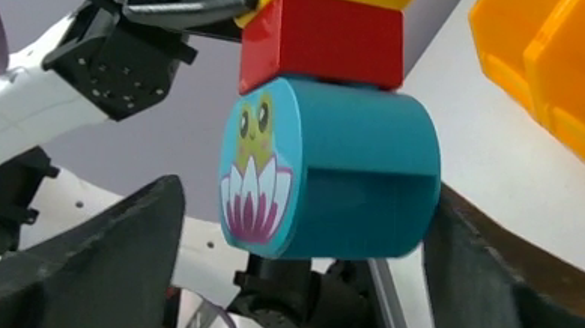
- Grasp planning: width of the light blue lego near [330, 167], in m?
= 0.035
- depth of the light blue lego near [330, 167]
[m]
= 0.112
